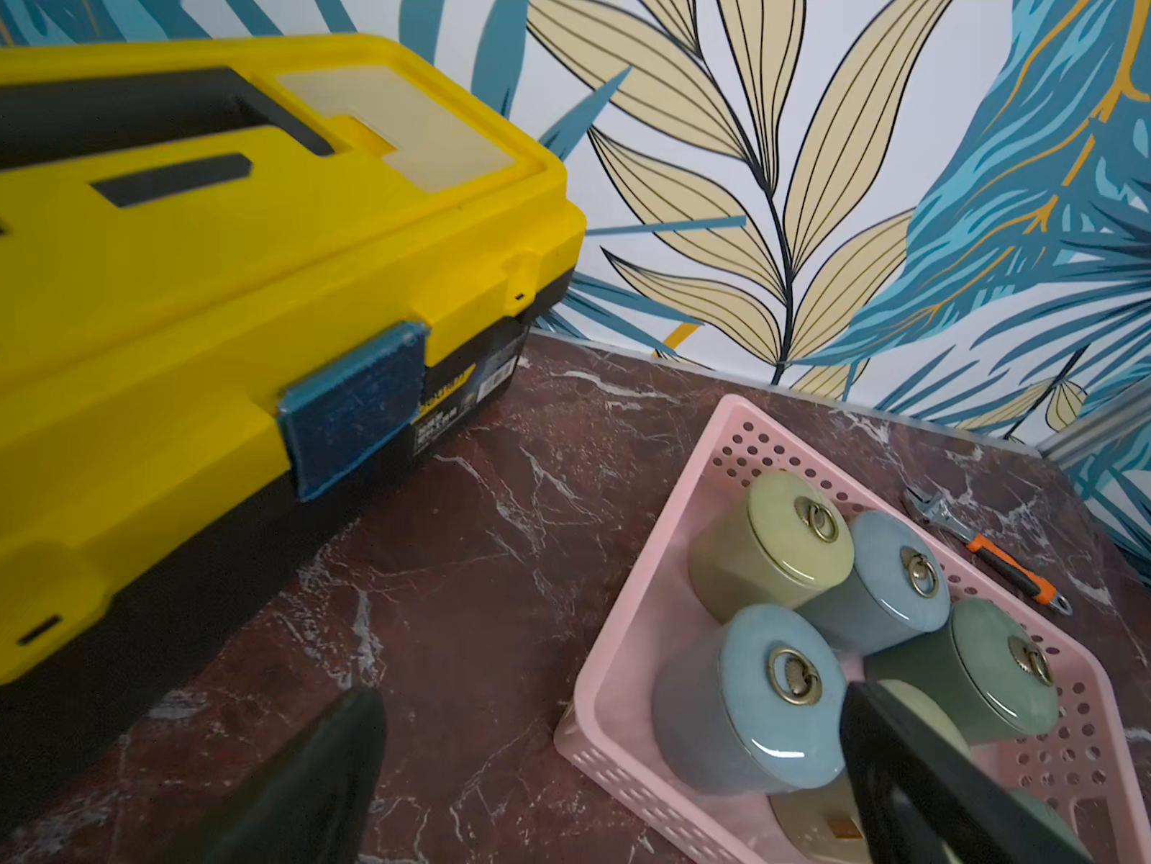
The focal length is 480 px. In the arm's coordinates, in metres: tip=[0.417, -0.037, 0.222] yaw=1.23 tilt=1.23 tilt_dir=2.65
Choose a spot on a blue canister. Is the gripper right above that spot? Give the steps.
Blue canister: at (749, 691)
Where the gripper would land: (448, 815)
Error right in the picture ≈ 0.120 m
Error up in the picture ≈ 0.042 m
Picture right, in the arm's axes = (cos(yaw), sin(yaw)) = (cos(1.23), sin(1.23)) = (0.334, 0.942)
Picture up, in the arm's axes = (-sin(yaw), cos(yaw)) = (-0.942, 0.334)
Move = error right * picture right + error up * picture up = 0.120 * (0.334, 0.942) + 0.042 * (-0.942, 0.334) = (0.001, 0.127) m
Target = tip + move = (0.417, -0.037) + (0.001, 0.127) = (0.418, 0.090) m
Distance to move = sqrt(0.001^2 + 0.127^2) = 0.127 m
Lined up (within 0.02 m)? 0.127 >= 0.02, so no
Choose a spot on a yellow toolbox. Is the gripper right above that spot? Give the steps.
Yellow toolbox: at (250, 250)
Where the gripper would land: (448, 815)
Error right in the picture ≈ -0.119 m
Error up in the picture ≈ 0.122 m
Picture right, in the arm's axes = (cos(yaw), sin(yaw)) = (cos(1.23), sin(1.23)) = (0.334, 0.942)
Picture up, in the arm's axes = (-sin(yaw), cos(yaw)) = (-0.942, 0.334)
Move = error right * picture right + error up * picture up = -0.119 * (0.334, 0.942) + 0.122 * (-0.942, 0.334) = (-0.155, -0.071) m
Target = tip + move = (0.417, -0.037) + (-0.155, -0.071) = (0.262, -0.108) m
Distance to move = sqrt((-0.155)^2 + (-0.071)^2) = 0.170 m
Lined up (within 0.02 m)? 0.170 >= 0.02, so no
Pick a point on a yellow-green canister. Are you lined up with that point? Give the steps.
Yellow-green canister: at (773, 553)
Where the gripper would land: (448, 815)
Error right in the picture ≈ 0.153 m
Error up in the picture ≈ 0.117 m
Picture right, in the arm's axes = (cos(yaw), sin(yaw)) = (cos(1.23), sin(1.23)) = (0.334, 0.942)
Picture up, in the arm's axes = (-sin(yaw), cos(yaw)) = (-0.942, 0.334)
Move = error right * picture right + error up * picture up = 0.153 * (0.334, 0.942) + 0.117 * (-0.942, 0.334) = (-0.059, 0.183) m
Target = tip + move = (0.417, -0.037) + (-0.059, 0.183) = (0.358, 0.146) m
Distance to move = sqrt((-0.059)^2 + 0.183^2) = 0.192 m
Lined up (within 0.02 m)? 0.192 >= 0.02, so no
